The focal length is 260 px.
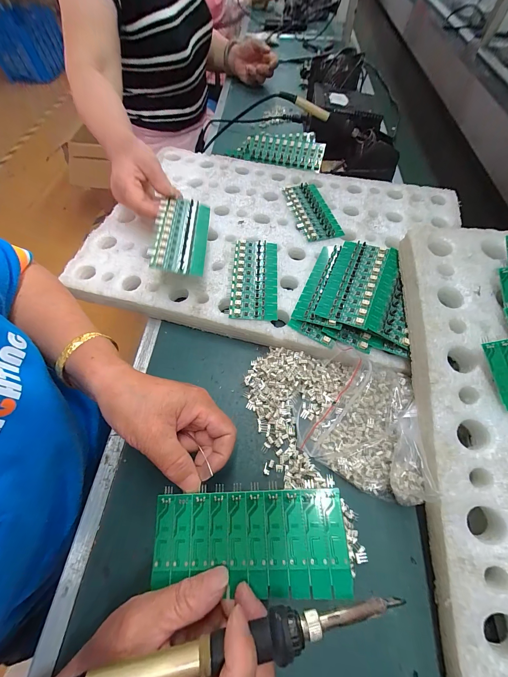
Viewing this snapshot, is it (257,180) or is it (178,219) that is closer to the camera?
(178,219)

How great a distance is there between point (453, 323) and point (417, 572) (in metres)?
0.242

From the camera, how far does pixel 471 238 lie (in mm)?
322

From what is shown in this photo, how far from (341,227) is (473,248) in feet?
0.599

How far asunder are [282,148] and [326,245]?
26.5 cm

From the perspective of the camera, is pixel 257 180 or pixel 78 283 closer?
pixel 78 283

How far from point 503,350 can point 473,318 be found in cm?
4.3

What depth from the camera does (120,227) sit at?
1.377ft

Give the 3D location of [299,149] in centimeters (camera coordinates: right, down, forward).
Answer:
(8.7, -36.1, 50.5)

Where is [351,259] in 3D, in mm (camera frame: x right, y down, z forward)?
(132, -108, 358)

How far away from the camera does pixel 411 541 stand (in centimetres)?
26.0

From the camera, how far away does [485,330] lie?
0.270 m

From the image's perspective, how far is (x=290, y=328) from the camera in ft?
1.102

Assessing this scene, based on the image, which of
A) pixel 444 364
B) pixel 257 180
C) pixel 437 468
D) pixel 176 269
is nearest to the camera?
pixel 437 468

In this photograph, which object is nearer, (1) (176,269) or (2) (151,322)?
(1) (176,269)

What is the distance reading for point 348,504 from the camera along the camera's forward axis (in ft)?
0.877

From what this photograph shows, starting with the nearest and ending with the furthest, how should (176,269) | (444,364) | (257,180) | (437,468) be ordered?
(437,468) → (444,364) → (176,269) → (257,180)

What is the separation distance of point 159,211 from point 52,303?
0.181m

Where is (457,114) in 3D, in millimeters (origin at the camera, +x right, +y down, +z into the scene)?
(470, -517, 611)

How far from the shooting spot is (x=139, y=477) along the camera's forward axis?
28.6 centimetres

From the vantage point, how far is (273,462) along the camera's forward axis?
0.287 meters

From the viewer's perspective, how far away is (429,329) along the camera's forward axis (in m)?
0.273

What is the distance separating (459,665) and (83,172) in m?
1.821
